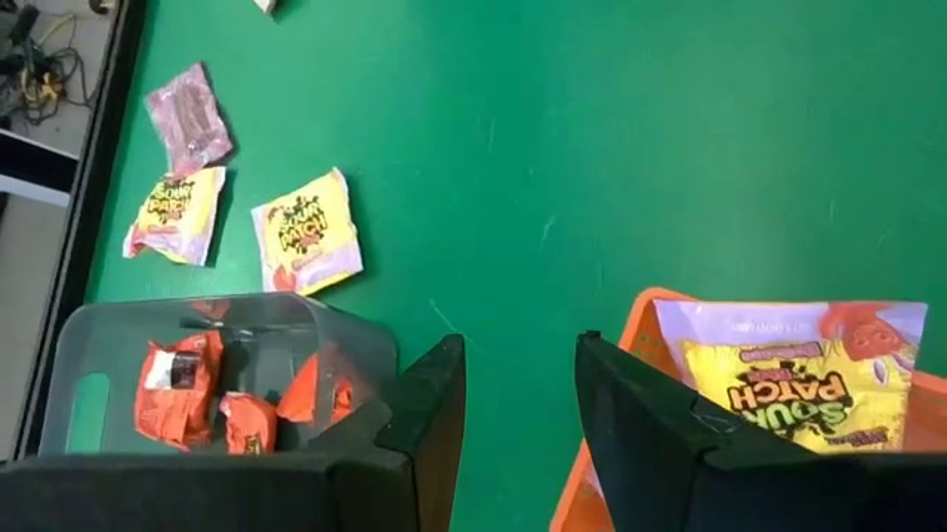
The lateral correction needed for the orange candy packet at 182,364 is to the left.
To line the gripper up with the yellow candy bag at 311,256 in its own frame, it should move 12 centimetres to the left and 5 centimetres down.
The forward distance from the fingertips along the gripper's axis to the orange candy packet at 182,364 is 18 centimetres.
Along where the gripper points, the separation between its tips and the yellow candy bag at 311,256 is 21 centimetres.
